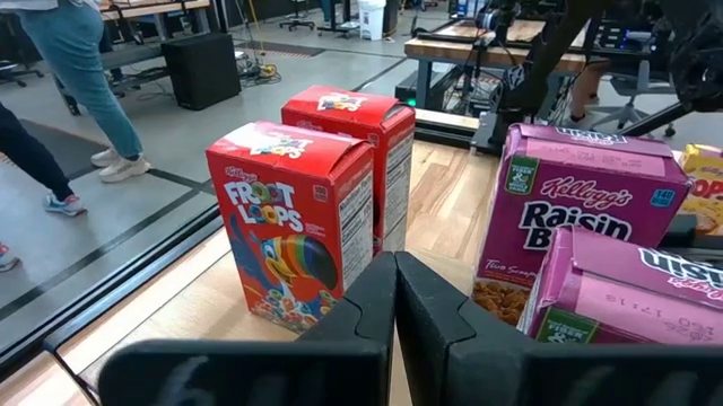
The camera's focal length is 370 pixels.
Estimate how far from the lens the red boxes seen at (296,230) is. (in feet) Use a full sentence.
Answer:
The red boxes seen at (296,230) sits 0.6 feet from the camera.
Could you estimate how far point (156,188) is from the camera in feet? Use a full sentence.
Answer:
The range from the camera to point (156,188) is 7.4 feet.
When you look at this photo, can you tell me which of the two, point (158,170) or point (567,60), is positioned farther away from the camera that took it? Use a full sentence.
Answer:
Depth comparison of point (158,170) and point (567,60): the farther is point (158,170).
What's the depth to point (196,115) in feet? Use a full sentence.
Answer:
The z-distance from the camera to point (196,115) is 10.6 feet.
